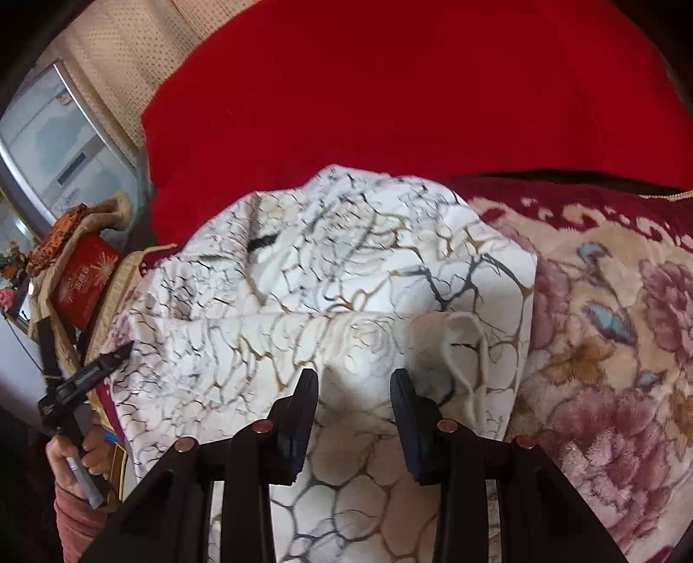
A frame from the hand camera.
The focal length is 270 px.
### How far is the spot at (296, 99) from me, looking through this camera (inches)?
12.4 in

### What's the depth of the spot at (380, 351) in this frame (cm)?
12.5 cm

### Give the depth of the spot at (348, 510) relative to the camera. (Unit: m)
0.096 m

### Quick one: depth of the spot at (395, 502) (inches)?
3.7 in

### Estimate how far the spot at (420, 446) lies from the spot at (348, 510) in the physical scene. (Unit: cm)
6.2 cm

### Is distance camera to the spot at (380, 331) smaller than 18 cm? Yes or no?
yes

